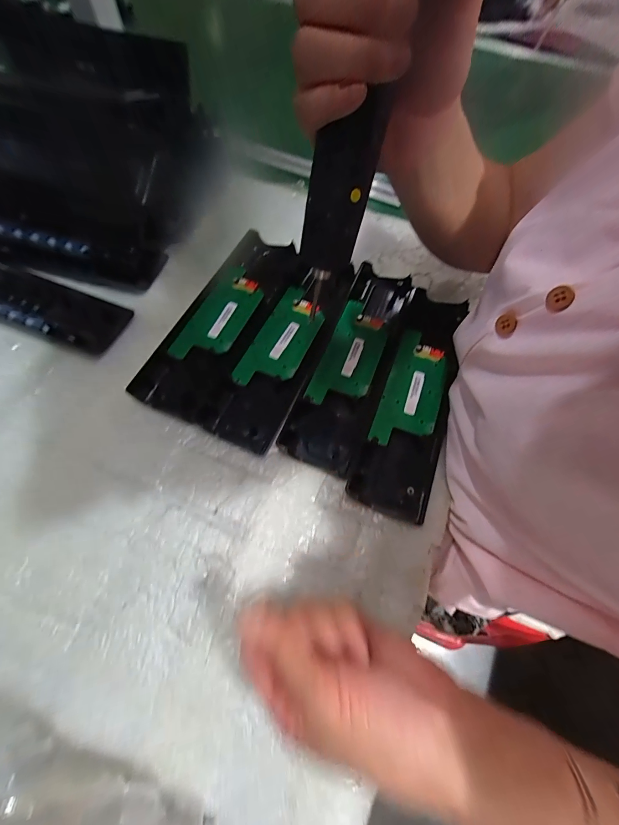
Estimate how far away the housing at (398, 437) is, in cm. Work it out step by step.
Endpoints: (440, 301), (380, 514)
Real span ≈ 21.5 cm
Span in pixels = √((440 - 380)² + (514 - 301)²) = 221 px
Focal length ≈ 340 px
Depth = focal length × real span / span in pixels = 340 × 21.5 / 221 = 33.1 cm
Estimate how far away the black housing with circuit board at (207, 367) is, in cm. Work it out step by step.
Endpoints: (292, 244), (208, 433)
Real span ≈ 21.7 cm
Span in pixels = √((292 - 208)² + (433 - 244)²) = 207 px
Depth = focal length × real span / span in pixels = 340 × 21.7 / 207 = 35.6 cm
